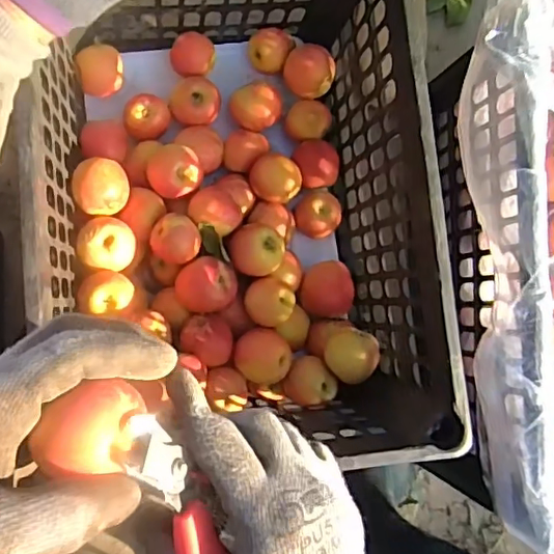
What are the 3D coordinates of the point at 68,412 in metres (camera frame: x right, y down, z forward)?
(-0.087, 0.056, 0.245)

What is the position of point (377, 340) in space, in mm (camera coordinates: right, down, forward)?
(104, 66, 632)

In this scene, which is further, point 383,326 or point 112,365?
point 383,326

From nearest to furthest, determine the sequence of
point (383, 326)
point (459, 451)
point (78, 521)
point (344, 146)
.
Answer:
point (78, 521) → point (459, 451) → point (383, 326) → point (344, 146)

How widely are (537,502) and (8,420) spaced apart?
41.7 centimetres

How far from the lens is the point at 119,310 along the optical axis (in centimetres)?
57.9

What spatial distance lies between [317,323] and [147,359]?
0.440m

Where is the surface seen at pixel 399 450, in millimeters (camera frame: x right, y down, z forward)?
(94, 132, 471)

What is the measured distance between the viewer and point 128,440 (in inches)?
9.76

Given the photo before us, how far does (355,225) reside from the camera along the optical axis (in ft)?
2.189

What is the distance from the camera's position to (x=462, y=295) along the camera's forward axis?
0.654 meters

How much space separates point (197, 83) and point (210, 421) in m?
0.489

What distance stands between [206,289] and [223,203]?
0.304 ft

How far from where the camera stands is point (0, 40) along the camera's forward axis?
0.316 metres

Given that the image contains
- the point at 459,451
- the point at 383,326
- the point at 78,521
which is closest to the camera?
the point at 78,521

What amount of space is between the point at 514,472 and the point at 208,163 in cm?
42.9

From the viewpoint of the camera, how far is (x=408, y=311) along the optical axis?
1.824 feet

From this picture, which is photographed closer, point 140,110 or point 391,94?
point 391,94

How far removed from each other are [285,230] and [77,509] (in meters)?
0.476

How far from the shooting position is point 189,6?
606 millimetres

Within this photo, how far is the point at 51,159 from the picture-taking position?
507mm

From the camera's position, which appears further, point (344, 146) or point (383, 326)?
point (344, 146)

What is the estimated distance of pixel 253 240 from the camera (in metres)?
0.619
